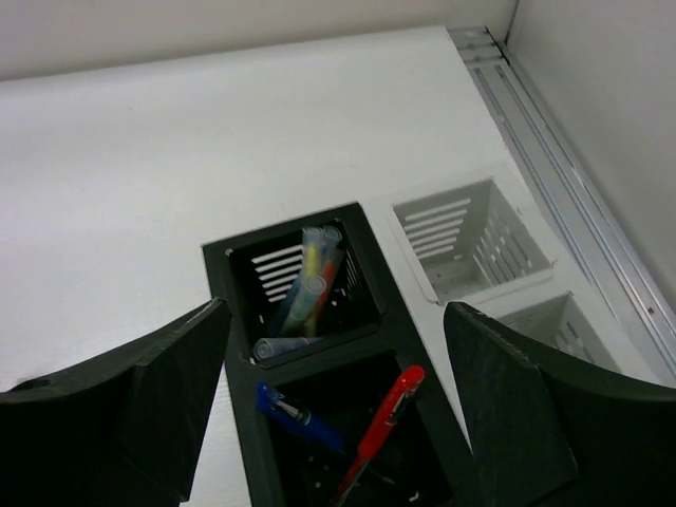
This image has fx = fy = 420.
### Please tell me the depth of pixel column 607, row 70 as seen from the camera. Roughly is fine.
18 inches

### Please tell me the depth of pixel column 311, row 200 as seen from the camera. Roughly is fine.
17 inches

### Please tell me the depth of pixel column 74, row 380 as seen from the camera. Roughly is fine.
3 inches

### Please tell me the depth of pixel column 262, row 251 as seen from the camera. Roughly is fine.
11 inches

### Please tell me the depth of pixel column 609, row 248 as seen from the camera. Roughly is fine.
17 inches

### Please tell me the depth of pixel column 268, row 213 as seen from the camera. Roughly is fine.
17 inches

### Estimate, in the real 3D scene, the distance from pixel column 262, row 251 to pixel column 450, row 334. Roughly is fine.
6 inches

